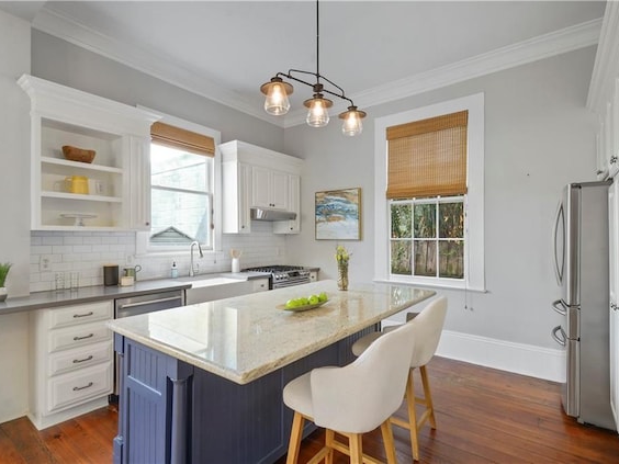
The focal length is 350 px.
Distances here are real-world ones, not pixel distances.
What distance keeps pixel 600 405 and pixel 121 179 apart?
4.09 meters

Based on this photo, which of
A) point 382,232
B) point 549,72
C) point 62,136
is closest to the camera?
point 62,136

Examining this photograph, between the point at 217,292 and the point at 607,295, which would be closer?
the point at 607,295

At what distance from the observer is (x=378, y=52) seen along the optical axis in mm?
3526

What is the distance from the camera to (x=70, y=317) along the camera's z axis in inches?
95.5

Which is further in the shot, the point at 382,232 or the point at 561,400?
the point at 382,232

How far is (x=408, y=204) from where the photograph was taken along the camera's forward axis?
14.0 feet

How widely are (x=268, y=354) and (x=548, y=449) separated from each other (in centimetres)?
212

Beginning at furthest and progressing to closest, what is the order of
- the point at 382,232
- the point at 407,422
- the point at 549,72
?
the point at 382,232 > the point at 549,72 > the point at 407,422

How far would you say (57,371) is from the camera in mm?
2375

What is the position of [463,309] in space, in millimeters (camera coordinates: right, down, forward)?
(1667, 847, 3879)

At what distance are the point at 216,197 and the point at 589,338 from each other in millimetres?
3762

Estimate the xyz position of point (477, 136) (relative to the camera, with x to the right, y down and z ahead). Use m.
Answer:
(1.77, -1.01, 3.77)

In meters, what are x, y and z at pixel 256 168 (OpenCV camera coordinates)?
(-0.69, -0.82, 4.47)

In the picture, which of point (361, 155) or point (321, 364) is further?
point (361, 155)

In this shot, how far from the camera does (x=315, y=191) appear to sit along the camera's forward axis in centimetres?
503

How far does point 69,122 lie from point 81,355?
180 centimetres

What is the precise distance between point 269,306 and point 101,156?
226cm

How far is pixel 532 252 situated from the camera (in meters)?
3.49

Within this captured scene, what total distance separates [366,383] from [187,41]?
3.33 m

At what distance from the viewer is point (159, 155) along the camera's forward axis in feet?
12.2

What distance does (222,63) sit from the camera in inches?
144

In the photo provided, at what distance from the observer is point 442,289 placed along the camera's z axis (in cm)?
400
